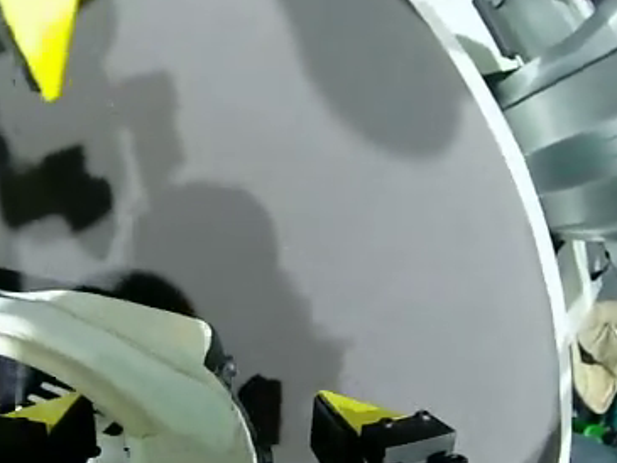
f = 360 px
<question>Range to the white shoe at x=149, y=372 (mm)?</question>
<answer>68 millimeters</answer>
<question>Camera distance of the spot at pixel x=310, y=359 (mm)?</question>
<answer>173 millimeters</answer>
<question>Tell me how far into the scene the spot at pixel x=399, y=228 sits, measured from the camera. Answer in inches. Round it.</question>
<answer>8 inches</answer>
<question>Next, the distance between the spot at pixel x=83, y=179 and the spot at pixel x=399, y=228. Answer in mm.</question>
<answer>172 millimeters</answer>
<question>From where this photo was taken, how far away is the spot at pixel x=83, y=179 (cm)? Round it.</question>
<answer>15 centimeters</answer>
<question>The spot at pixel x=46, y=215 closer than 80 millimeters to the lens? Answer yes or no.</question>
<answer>no</answer>
